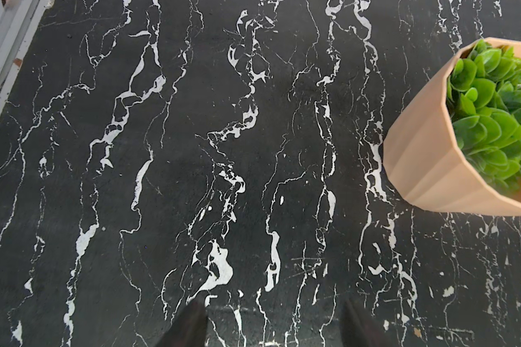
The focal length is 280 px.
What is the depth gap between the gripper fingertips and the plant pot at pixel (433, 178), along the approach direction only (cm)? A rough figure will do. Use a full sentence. To be level with the plant pot at pixel (433, 178), the gripper must still advance 13 centimetres.
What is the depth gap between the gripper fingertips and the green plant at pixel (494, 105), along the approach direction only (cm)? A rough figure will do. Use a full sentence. To be level with the green plant at pixel (494, 105), the gripper must still advance 13 centimetres.
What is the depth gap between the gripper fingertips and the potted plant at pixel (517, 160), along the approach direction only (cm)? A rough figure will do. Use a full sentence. To be level with the potted plant at pixel (517, 160), the gripper must still advance 13 centimetres.
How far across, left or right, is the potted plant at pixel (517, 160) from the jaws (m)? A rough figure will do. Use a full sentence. In the left-right direction, the potted plant at pixel (517, 160) is displaced from the claw by 0.18 metres to the right.
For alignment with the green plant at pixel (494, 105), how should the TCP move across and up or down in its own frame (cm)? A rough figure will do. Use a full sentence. The sideways and vertical offset from the gripper's axis to the green plant at pixel (494, 105) is 16 centimetres to the right and 3 centimetres up.
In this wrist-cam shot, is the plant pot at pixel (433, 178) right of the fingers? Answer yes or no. Yes
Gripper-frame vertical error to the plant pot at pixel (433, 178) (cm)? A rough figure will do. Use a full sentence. The TCP, moving up or down in the gripper frame to center on the plant pot at pixel (433, 178), needs to go 3 centimetres down.
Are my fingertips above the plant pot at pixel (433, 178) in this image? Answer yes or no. No.
